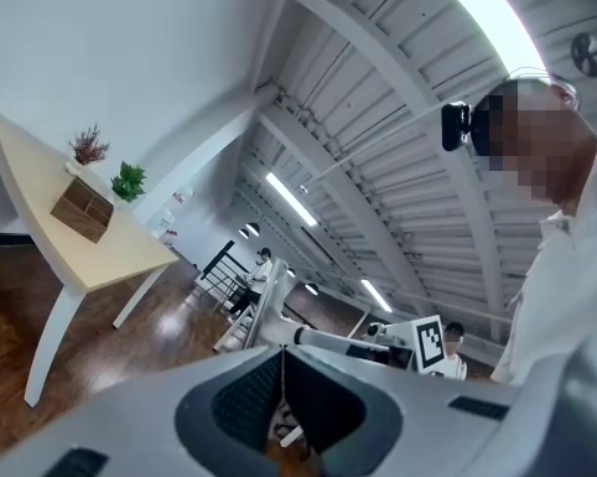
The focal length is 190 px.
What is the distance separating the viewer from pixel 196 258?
13.845 ft

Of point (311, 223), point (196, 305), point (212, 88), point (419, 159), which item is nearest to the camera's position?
point (212, 88)

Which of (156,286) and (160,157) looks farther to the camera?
(156,286)

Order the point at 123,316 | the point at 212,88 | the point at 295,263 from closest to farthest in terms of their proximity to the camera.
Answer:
the point at 123,316, the point at 212,88, the point at 295,263

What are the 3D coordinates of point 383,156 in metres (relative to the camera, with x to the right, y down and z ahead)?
(1.011, -0.981, 2.068)

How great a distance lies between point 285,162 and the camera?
353.7cm

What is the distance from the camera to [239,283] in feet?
11.464

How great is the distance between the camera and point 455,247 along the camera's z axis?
220.7 centimetres

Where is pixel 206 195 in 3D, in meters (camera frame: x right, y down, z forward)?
(-2.165, -1.057, 4.092)

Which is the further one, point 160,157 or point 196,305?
point 196,305

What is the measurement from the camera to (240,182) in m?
4.720

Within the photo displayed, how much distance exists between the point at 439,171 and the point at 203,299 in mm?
3915

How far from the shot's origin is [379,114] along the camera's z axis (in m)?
1.682

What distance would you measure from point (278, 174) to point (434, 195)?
306.8 centimetres

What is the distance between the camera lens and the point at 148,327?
4.130 ft

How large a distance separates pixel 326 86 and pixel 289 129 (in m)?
0.770

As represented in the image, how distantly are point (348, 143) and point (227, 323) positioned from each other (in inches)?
131.21

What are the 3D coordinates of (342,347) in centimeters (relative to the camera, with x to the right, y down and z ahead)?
(4.9, 11.7, 18.1)

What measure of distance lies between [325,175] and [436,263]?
2.295 meters

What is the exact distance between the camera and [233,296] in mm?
3443

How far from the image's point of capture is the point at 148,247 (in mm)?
862

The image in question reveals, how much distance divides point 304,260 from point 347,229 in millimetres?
1669

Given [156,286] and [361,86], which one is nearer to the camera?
[361,86]
